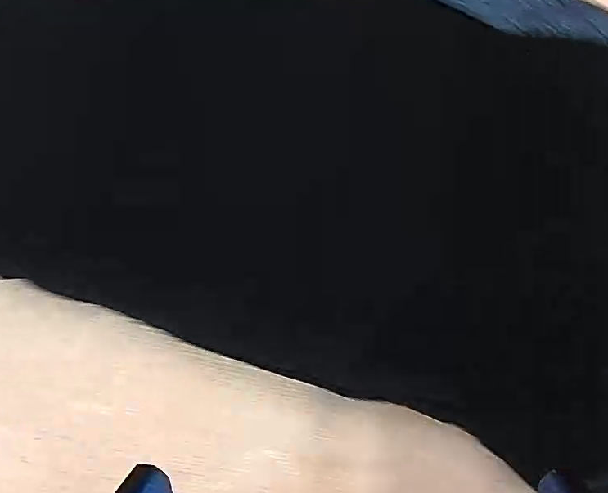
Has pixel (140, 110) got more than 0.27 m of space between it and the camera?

no

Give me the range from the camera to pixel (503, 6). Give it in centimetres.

approximately 21.7 cm

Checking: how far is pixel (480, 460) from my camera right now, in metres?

approximately 0.170 m

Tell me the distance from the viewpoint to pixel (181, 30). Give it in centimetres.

approximately 20.4 cm

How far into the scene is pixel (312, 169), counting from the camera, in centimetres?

approximately 19.2 cm

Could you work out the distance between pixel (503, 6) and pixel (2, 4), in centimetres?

approximately 25.0 cm

